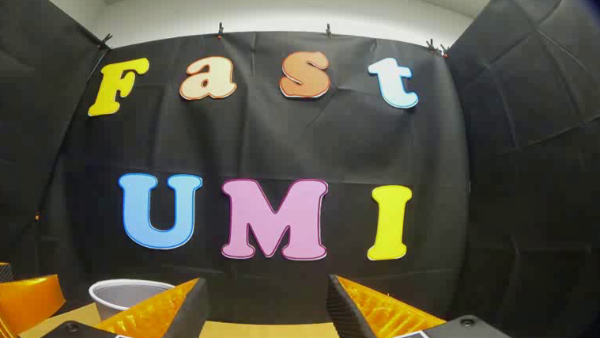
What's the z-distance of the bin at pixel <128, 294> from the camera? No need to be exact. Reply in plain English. Somewhere near 42 cm.
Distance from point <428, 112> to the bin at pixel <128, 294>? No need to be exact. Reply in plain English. ~124 cm
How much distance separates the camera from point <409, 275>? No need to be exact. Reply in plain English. It's roughly 81 cm from the lens.
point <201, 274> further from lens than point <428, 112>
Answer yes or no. No
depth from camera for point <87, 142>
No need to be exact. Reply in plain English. It's roughly 80 cm from the lens.
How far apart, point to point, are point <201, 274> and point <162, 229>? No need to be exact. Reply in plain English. I get 22 cm.
